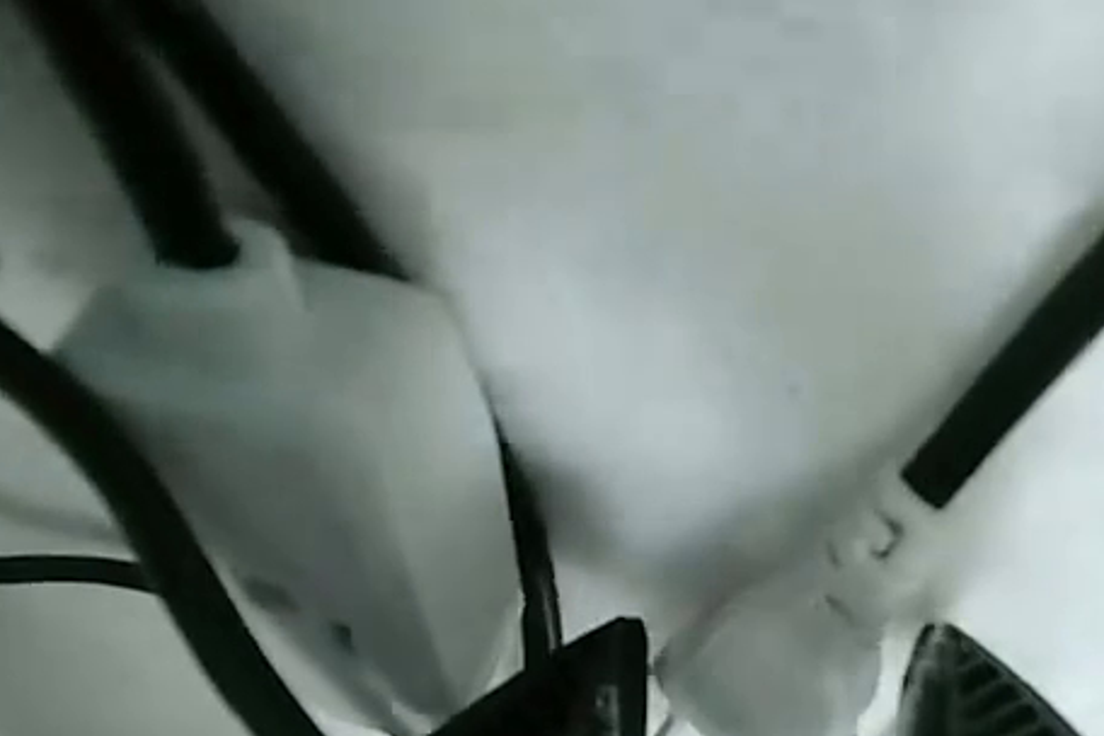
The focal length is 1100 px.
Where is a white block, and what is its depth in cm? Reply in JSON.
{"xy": [328, 458], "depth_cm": 8.4}
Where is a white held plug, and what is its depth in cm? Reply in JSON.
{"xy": [771, 686], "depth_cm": 11.7}
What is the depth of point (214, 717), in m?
0.174
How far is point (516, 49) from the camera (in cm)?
7.8
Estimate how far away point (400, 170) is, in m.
0.087
